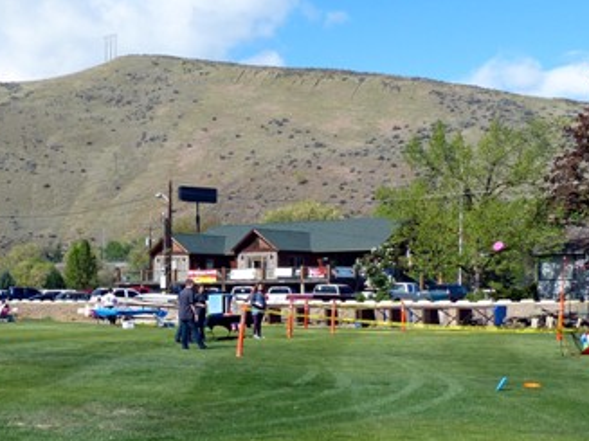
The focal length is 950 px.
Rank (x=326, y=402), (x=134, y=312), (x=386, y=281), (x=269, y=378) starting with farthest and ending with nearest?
(x=386, y=281) > (x=134, y=312) > (x=269, y=378) > (x=326, y=402)

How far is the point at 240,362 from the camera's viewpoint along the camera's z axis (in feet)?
74.7

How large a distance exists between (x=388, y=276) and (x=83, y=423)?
191ft

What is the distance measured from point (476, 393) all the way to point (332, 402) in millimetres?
3242

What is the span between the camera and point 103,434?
1259cm

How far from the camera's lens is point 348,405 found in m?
16.3

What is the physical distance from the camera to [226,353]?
82.7 ft

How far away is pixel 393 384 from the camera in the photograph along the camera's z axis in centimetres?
1952

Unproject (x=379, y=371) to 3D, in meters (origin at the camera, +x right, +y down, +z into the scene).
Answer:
(1.89, 3.45, 21.88)

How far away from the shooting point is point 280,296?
208ft

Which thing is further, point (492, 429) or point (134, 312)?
point (134, 312)

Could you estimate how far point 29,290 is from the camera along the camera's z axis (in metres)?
74.3

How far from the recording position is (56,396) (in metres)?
16.1

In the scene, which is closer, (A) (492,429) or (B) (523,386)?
(A) (492,429)

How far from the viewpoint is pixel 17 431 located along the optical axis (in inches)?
496

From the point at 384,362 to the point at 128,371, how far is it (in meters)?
6.96

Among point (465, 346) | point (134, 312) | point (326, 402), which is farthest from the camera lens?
point (134, 312)

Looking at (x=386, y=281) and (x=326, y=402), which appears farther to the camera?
(x=386, y=281)

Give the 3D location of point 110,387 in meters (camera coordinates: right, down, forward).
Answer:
(-3.43, 3.14, 17.45)

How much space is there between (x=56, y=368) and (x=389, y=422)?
9.09 metres

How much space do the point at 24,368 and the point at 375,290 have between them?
154 feet

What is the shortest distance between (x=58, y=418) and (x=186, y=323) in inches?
513

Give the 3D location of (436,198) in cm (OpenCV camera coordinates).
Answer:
(973, -135, 6937)
